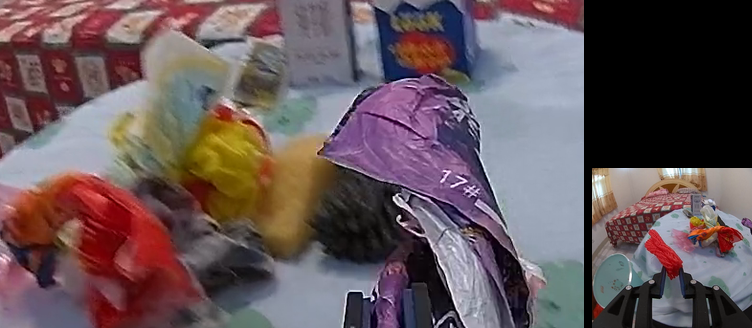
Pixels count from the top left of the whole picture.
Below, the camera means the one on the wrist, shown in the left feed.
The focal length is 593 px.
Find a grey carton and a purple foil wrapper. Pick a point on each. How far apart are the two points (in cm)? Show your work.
Grey carton: pixel (312, 19), depth ~ 45.9 cm
Purple foil wrapper: pixel (433, 172), depth ~ 15.6 cm
Difference across the image ~ 13.2 cm
Depth difference = 45.9 - 15.6 = 30.3 cm
Straight-line distance = sqrt(difference across the image**2 + depth difference**2) = sqrt(13.2**2 + 30.3**2) = 33.1 cm
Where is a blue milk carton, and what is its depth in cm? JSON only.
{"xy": [420, 24], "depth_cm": 44.2}
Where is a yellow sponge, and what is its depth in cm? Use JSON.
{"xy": [294, 190], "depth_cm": 30.1}
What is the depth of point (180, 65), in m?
0.277
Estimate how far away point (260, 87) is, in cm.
46.1
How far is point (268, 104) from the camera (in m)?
0.454
